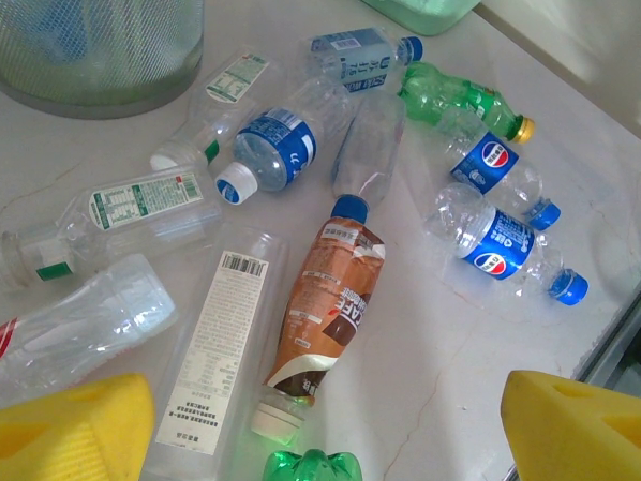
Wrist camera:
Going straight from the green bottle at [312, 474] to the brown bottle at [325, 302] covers 11 centimetres.
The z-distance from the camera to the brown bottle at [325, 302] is 29 centimetres.
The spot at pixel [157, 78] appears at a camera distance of 39 centimetres.
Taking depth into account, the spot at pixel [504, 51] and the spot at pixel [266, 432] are 63 centimetres apart.
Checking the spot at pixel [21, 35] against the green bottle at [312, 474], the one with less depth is the green bottle at [312, 474].
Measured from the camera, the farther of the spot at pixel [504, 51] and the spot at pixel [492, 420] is the spot at pixel [504, 51].
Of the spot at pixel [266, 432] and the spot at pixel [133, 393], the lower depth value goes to the spot at pixel [133, 393].
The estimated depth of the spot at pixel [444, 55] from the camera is 59 centimetres.
